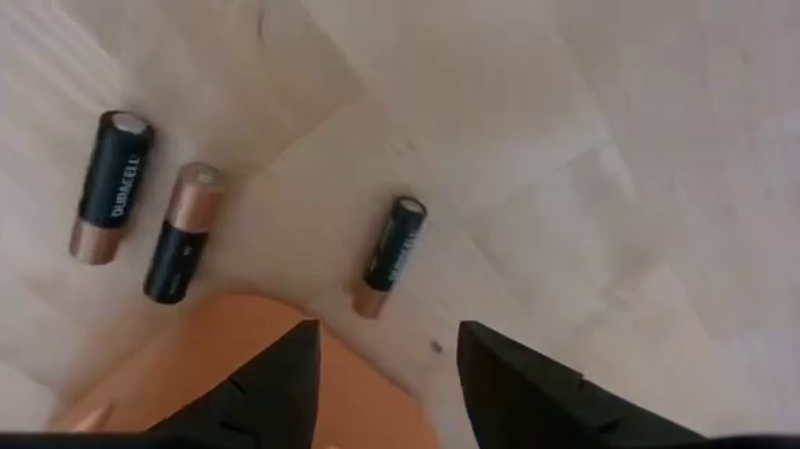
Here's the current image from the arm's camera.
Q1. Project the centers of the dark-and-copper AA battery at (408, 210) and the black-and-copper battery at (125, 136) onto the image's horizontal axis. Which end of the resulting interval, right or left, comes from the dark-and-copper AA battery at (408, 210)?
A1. Right

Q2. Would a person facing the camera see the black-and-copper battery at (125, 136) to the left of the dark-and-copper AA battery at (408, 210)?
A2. No

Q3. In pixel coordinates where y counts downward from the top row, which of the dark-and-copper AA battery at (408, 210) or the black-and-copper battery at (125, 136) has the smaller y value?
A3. The black-and-copper battery

